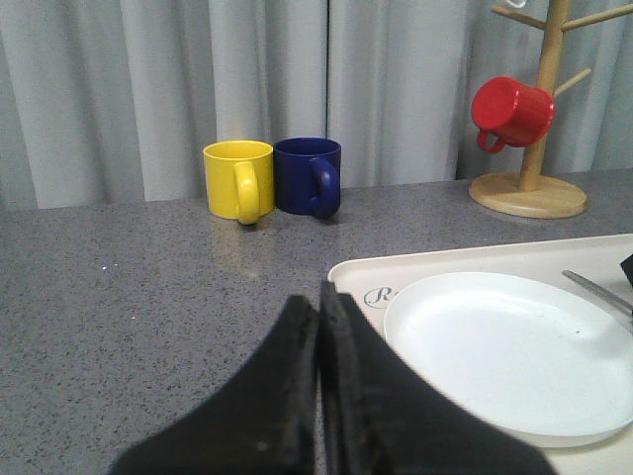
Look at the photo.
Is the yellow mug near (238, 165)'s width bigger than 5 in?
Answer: no
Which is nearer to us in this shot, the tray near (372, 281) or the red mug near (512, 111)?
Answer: tray
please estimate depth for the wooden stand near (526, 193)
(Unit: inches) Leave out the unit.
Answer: 26.0
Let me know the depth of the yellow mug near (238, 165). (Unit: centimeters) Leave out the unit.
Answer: 57.9
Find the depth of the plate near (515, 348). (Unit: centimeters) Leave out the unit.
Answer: 38.1
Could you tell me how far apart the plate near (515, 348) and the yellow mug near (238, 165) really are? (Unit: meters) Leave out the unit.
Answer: 0.357
